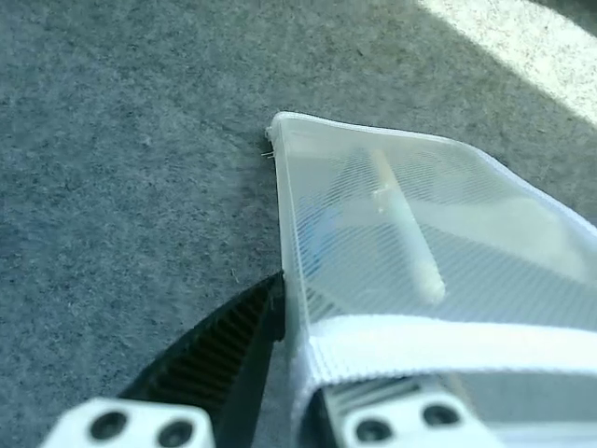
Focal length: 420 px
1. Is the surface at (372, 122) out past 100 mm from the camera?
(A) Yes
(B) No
(A) Yes
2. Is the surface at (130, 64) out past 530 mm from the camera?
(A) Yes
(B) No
(B) No
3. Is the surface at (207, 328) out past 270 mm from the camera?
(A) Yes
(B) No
(B) No
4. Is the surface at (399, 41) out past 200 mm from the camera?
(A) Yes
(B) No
(A) Yes
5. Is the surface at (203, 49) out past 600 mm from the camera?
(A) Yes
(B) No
(B) No
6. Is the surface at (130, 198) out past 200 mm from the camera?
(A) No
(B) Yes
(B) Yes
